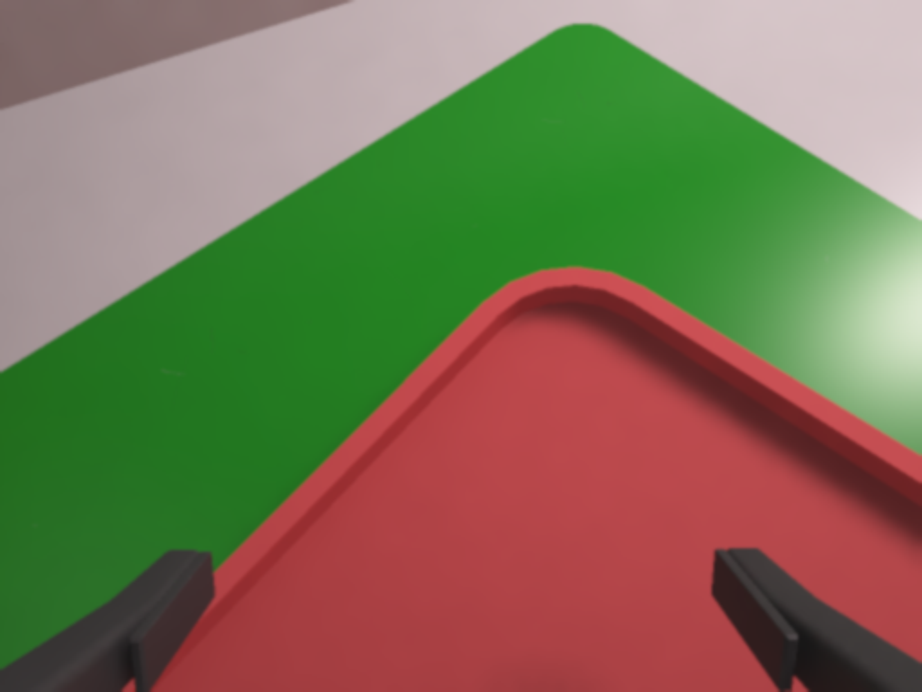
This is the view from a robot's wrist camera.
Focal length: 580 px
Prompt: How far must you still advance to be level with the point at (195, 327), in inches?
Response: 4.0 inches

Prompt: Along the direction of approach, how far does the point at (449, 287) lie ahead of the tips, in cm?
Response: 10.0 centimetres

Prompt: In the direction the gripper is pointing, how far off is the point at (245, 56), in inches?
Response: 7.8 inches

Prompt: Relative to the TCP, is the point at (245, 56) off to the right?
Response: no

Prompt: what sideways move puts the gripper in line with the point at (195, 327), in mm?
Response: left by 95 millimetres

